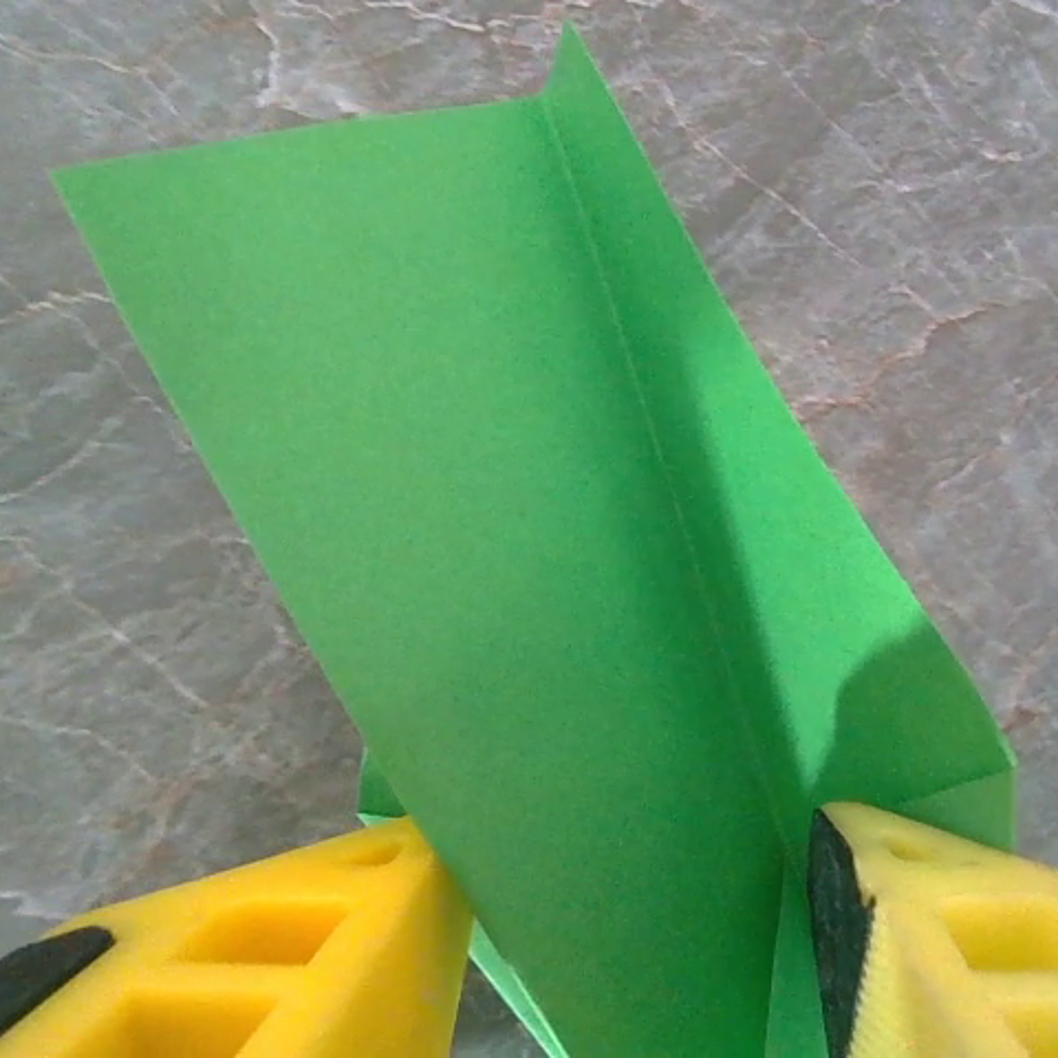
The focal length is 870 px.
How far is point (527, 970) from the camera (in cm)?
8.7
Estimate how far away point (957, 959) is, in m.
0.061
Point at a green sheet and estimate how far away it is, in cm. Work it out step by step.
Position in the image: (616, 638)
Endpoints: (331, 679), (783, 404)
Size in pixels = √((783 − 331)² + (679 − 404)²) = 529 px
True size ≈ 5.7 cm
Distance = focal length × true size / size in pixels = 870 × 5.7 / 529 = 9.4 cm
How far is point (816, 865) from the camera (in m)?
0.089
